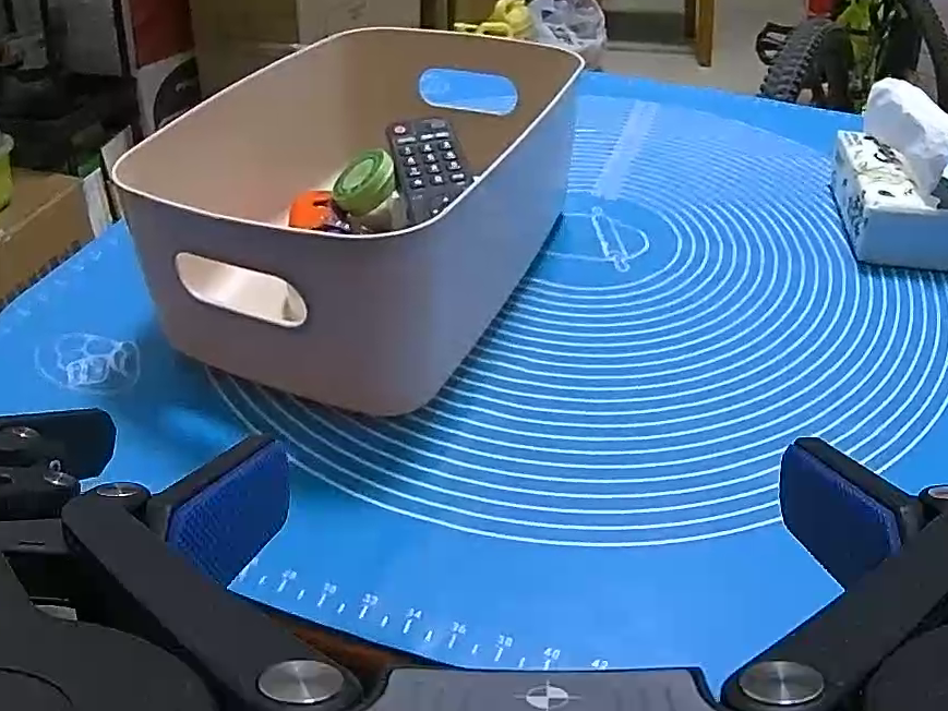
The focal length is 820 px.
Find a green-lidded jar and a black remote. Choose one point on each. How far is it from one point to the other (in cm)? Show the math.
Green-lidded jar: at (369, 181), depth ≈ 54.7 cm
Black remote: at (429, 165), depth ≈ 55.7 cm
Gap in the image plane ≈ 4.2 cm
Depth gap = 55.7 - 54.7 = 1.0 cm
Distance = √(gap in the image plane² + depth gap²) = √(4.2² + 1.0²) = 4.3 cm
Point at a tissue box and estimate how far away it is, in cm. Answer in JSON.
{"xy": [907, 197], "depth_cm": 54.1}
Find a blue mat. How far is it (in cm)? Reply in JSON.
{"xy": [716, 366], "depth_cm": 46.4}
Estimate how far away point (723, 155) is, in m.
0.72
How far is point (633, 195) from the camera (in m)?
0.65
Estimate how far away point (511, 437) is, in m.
0.41
